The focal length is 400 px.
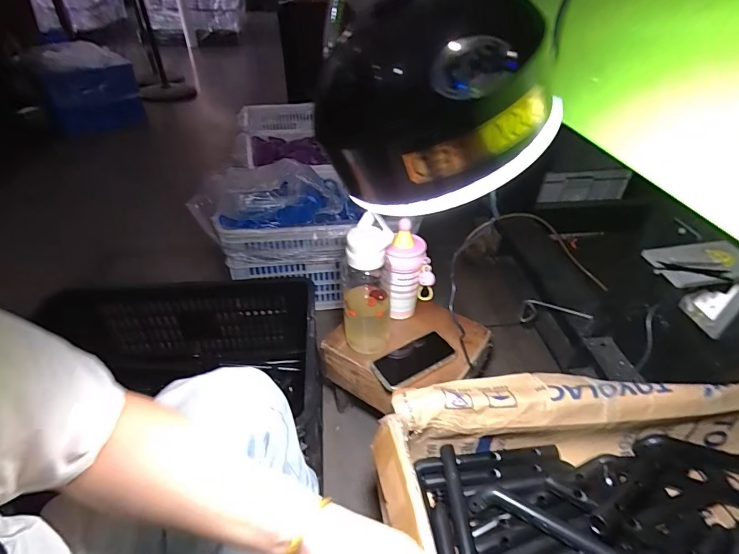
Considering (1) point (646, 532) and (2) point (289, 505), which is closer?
(2) point (289, 505)

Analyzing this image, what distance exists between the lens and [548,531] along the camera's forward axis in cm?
51.2

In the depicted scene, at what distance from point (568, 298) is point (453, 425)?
60.2cm

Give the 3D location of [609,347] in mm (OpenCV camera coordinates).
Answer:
(510, 151, 841)

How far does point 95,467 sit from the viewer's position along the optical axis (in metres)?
0.317

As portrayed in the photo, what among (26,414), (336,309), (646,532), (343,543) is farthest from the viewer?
(336,309)

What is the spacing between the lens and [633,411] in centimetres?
56.6

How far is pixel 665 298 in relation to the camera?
742 mm

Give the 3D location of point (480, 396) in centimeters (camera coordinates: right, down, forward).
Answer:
(15.8, 17.1, 56.5)

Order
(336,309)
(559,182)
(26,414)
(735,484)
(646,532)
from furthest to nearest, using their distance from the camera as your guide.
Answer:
(559,182) → (336,309) → (735,484) → (646,532) → (26,414)

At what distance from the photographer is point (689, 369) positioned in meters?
0.655

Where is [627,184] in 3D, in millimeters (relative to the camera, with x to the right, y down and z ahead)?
(860, -307, 1318)

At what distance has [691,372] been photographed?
65.2 cm

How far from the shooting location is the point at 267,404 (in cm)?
46.0

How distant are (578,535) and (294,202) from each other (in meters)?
0.872

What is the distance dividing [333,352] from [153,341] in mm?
442

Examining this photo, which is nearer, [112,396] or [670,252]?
[112,396]

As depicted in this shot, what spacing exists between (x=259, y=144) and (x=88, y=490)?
1269 millimetres

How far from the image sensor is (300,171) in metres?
1.044

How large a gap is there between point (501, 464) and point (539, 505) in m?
0.074

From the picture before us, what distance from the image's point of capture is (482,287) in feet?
4.487

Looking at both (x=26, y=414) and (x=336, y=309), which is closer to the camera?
(x=26, y=414)

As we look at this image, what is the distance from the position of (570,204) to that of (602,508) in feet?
3.469
